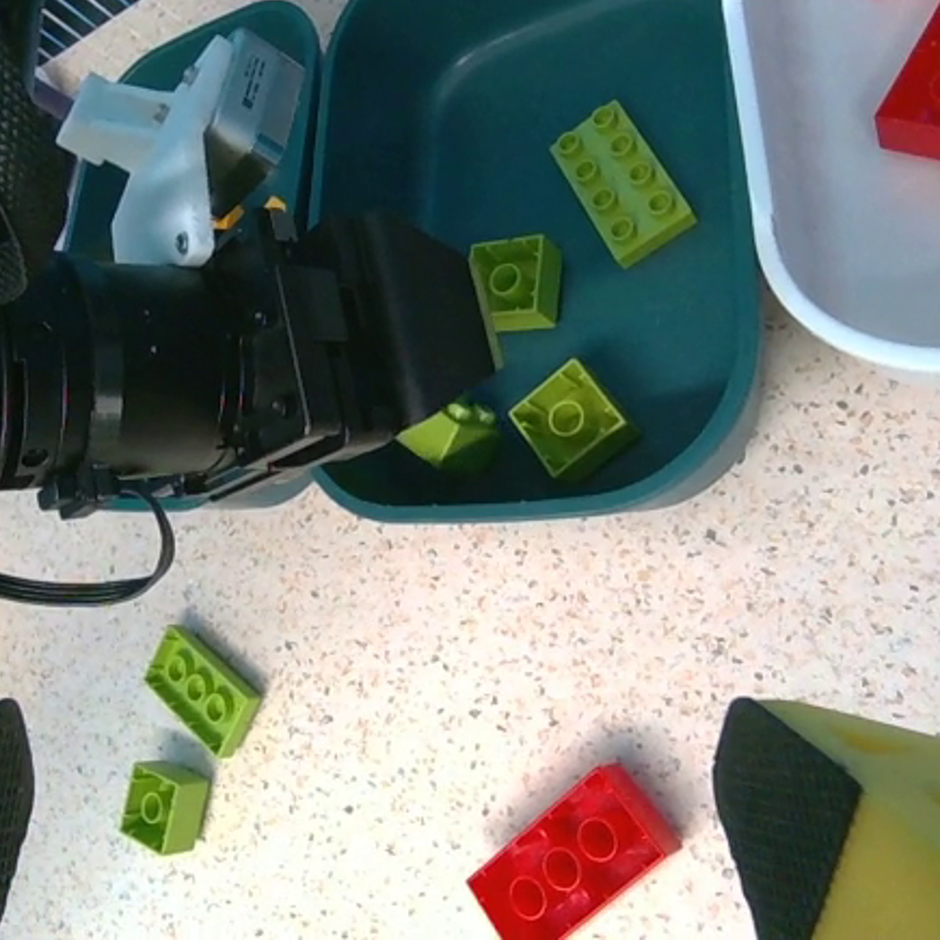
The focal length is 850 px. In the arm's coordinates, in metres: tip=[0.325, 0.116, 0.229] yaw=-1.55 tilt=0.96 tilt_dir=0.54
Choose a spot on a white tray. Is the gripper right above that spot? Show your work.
White tray: pixel (930, 292)
Going straight down, the gripper lands at: (778, 725)
Offset right in the picture: about 0.065 m
Offset up in the picture: about 0.126 m
Picture right, in the arm's axes = (cos(yaw), sin(yaw)) = (cos(-1.55), sin(-1.55)) = (0.021, -1.000)
Picture up, in the arm's axes = (-sin(yaw), cos(yaw)) = (1.000, 0.021)
Move = offset right * picture right + offset up * picture up = 0.065 * (0.021, -1.000) + 0.126 * (1.000, 0.021) = (0.127, -0.062) m
Goal = tip + move = (0.325, 0.116) + (0.127, -0.062) = (0.452, 0.054) m
Distance to move = sqrt(0.127^2 + (-0.062)^2) = 0.141 m
Lined up (within 0.02 m)? 0.141 >= 0.02, so no
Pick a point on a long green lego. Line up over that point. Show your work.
Long green lego: pixel (638, 210)
Going straight down, the gripper lands at: (778, 725)
Offset right in the picture: about -0.017 m
Offset up in the picture: about 0.182 m
Picture right, in the arm's axes = (cos(yaw), sin(yaw)) = (cos(-1.55), sin(-1.55)) = (0.021, -1.000)
Picture up, in the arm's axes = (-sin(yaw), cos(yaw)) = (1.000, 0.021)
Move = offset right * picture right + offset up * picture up = -0.017 * (0.021, -1.000) + 0.182 * (1.000, 0.021) = (0.182, 0.021) m
Goal = tip + move = (0.325, 0.116) + (0.182, 0.021) = (0.507, 0.137) m
Distance to move = sqrt(0.182^2 + 0.021^2) = 0.183 m
Lined up already (within 0.02 m)? 0.183 >= 0.02, so no
